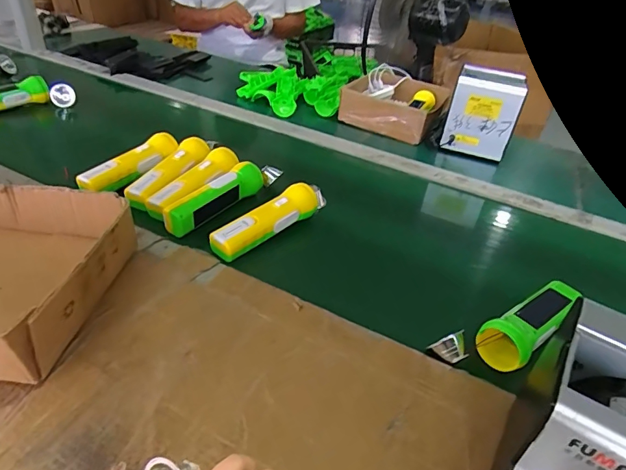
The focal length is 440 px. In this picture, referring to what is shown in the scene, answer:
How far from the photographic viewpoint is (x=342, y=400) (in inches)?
16.07

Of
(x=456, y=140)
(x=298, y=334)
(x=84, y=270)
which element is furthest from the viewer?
(x=456, y=140)

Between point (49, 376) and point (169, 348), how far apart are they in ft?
0.343

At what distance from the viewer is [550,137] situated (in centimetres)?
166.0

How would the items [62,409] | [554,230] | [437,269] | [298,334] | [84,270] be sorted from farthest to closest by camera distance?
1. [554,230]
2. [437,269]
3. [298,334]
4. [84,270]
5. [62,409]

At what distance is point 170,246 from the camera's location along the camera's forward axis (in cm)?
55.8

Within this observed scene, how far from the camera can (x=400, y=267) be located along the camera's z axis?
0.618 metres

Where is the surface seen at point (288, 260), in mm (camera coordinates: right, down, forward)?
(-36, 38, 640)

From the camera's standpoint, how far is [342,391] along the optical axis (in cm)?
41.6

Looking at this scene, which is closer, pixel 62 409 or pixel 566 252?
pixel 62 409

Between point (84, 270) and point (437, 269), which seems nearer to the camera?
point (84, 270)

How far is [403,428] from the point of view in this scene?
0.390 meters

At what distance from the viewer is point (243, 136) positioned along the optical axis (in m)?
1.433

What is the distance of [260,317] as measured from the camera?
0.478 metres

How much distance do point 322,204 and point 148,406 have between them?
391mm

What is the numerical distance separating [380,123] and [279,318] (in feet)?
1.931

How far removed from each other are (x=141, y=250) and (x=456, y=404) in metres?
0.399

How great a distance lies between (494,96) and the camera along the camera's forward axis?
80.9cm

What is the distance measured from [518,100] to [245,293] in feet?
2.031

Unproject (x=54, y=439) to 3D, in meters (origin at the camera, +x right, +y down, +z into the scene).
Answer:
(-0.210, 0.167, 0.356)

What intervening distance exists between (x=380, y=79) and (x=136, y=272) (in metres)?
0.723

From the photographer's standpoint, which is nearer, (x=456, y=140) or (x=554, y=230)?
(x=456, y=140)

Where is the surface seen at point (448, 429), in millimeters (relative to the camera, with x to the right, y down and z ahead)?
(122, 175, 392)
